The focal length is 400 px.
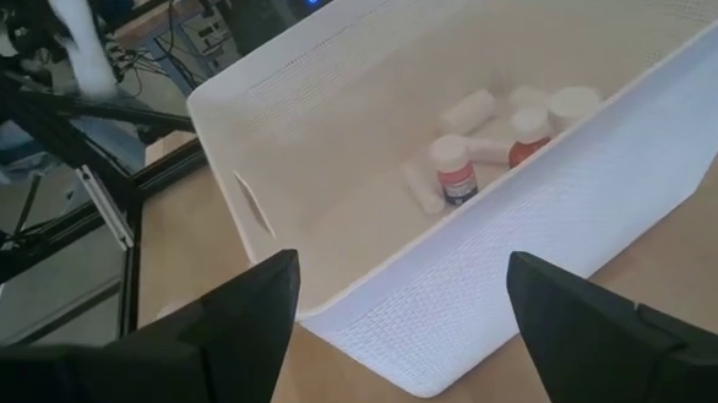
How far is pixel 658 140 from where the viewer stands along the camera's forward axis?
0.242m

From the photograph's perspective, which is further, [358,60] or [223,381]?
[358,60]

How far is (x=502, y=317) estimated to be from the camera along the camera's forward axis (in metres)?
0.295

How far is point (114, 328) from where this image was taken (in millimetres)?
525

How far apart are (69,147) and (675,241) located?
0.785 metres

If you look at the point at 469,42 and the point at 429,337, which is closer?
the point at 429,337

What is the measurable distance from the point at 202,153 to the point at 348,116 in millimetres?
357

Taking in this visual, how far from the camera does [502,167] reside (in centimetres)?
46.0

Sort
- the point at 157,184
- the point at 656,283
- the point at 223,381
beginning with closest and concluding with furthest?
the point at 223,381, the point at 656,283, the point at 157,184

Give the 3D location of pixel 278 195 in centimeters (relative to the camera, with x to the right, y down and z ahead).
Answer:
(-9.4, -0.7, 47.8)

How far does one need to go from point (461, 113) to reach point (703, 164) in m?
0.260

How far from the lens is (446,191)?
0.439 metres

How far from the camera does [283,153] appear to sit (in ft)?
1.517

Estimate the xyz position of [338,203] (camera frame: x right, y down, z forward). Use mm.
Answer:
(-25, 3, 516)

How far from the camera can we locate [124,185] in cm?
71.0

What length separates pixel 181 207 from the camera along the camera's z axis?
2.183 ft

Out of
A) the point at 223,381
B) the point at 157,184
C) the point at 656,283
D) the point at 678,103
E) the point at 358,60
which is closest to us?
the point at 223,381

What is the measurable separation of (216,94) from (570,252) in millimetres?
343

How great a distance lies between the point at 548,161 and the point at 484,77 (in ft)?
1.169

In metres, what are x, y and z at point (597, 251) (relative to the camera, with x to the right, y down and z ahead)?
(0.186, 0.039, 0.309)

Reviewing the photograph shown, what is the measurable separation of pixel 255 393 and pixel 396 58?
448 mm

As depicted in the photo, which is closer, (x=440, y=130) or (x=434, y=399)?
(x=434, y=399)

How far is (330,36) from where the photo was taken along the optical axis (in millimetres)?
429
